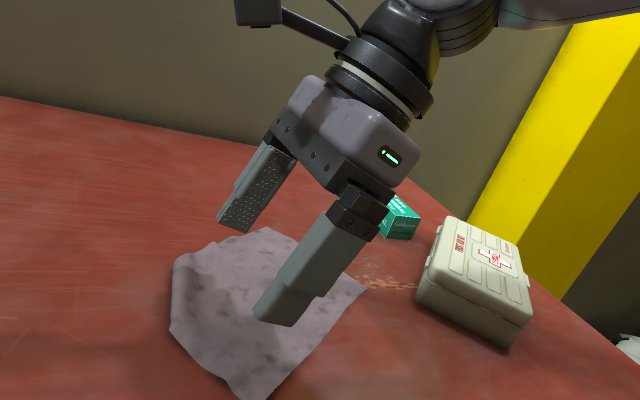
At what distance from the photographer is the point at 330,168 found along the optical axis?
0.199m

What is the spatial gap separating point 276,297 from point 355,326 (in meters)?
0.140

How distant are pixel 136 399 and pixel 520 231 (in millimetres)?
853

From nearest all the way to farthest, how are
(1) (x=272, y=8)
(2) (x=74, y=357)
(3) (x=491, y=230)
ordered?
1. (1) (x=272, y=8)
2. (2) (x=74, y=357)
3. (3) (x=491, y=230)

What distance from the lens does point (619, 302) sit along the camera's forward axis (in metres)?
1.566

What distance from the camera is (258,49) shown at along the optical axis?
61.4 centimetres

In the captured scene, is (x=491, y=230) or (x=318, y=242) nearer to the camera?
(x=318, y=242)

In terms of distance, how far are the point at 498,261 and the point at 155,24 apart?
576 millimetres

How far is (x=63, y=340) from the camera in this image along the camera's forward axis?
0.744 ft

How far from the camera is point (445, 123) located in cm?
81.4

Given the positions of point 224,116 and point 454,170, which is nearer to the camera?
point 224,116

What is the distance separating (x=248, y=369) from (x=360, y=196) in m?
0.147

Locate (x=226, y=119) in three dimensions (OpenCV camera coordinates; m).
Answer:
(-0.166, -0.143, 0.652)

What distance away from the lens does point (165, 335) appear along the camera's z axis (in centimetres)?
25.3

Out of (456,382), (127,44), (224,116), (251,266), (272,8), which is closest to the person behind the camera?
(272,8)

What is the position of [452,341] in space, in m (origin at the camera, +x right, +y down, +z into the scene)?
(0.126, 0.134, 0.349)

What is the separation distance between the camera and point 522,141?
0.871m

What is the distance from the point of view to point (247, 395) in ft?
0.760

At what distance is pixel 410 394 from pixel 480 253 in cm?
21.6

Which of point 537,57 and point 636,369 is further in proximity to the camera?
point 537,57

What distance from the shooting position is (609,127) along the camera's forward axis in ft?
2.512

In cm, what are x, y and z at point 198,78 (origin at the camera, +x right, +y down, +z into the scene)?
(-20.0, -20.0, 60.5)

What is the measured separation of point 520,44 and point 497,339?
675 millimetres
